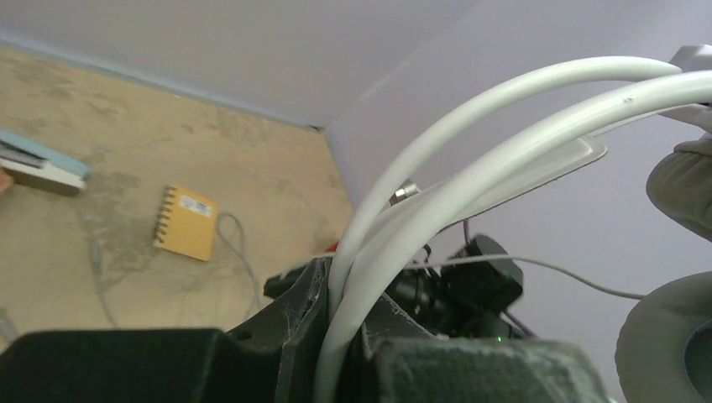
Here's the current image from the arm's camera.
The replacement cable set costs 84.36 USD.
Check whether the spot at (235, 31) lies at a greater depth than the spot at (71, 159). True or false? True
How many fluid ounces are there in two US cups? There are 16 US fluid ounces in two US cups.
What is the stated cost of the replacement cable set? 84.36 USD
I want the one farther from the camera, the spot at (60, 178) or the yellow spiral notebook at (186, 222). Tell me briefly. The farther one is the yellow spiral notebook at (186, 222).
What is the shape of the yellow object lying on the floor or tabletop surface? Roughly rectangular
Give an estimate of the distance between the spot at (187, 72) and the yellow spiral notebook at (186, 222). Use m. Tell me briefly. Looks like 0.289 meters.
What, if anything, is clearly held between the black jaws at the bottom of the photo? Nothing is clearly held
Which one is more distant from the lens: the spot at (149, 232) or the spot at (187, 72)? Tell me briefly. The spot at (187, 72) is further away.
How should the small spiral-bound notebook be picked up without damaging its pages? Grip the cover and pages together
